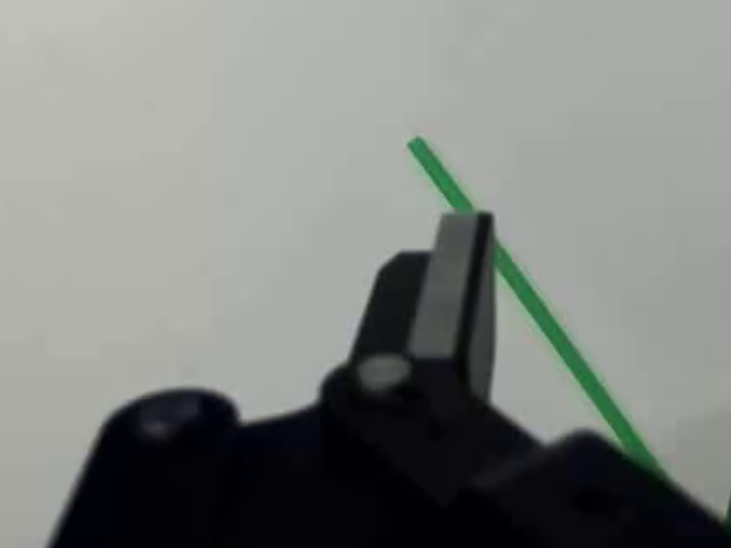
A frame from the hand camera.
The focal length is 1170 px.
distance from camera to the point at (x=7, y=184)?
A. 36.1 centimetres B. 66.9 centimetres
B
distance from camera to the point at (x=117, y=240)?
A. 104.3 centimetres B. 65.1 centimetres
B
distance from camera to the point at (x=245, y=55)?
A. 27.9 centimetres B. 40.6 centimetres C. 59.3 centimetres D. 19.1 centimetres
C
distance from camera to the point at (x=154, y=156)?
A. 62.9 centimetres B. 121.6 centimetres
A
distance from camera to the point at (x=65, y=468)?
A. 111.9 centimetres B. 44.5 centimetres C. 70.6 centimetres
C
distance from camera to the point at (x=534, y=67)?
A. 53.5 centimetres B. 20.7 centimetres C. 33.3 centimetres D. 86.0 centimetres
A
